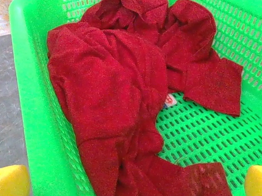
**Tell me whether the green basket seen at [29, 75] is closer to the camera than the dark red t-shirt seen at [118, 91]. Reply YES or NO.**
YES

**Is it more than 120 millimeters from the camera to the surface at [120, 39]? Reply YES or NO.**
YES

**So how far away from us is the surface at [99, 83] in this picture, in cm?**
20.6 centimeters

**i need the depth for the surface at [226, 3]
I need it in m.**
0.264 meters

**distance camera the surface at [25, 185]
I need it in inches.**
3.6 inches

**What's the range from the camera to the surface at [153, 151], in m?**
0.197 meters

